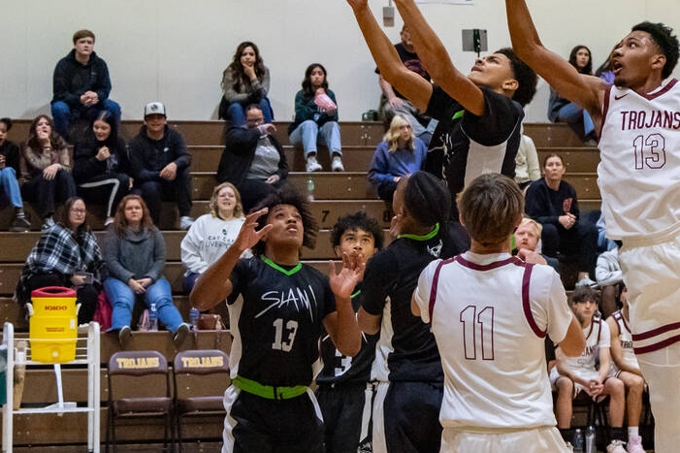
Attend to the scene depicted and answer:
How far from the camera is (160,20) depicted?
1619 cm

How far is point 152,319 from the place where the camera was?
11.9m

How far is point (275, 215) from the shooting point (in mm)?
5279

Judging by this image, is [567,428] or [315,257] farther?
[315,257]

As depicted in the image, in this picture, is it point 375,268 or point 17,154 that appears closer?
point 375,268

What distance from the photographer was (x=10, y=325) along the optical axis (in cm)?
1048

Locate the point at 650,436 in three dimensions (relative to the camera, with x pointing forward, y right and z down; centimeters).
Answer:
(1166, 282, 191)

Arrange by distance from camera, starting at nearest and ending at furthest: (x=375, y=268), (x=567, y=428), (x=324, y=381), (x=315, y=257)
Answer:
(x=375, y=268), (x=324, y=381), (x=567, y=428), (x=315, y=257)

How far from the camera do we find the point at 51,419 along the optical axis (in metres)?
11.1

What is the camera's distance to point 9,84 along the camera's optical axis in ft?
51.9

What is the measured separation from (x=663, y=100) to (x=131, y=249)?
25.4ft

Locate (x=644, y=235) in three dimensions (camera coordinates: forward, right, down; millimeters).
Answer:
(4866, 1155, 33)

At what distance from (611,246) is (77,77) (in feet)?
19.9

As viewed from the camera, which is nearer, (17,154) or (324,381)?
(324,381)

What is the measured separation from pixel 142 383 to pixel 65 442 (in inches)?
31.0

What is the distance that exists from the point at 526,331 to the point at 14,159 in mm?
10208

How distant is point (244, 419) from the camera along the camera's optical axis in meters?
5.19

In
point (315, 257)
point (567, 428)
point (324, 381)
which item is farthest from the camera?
point (315, 257)

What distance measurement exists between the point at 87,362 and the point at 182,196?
2.78 metres

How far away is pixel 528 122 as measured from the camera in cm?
1593

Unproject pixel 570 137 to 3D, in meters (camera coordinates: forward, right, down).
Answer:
(15.43, 2.76, -1.07)

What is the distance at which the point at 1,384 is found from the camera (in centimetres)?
1060

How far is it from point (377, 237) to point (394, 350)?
779 millimetres
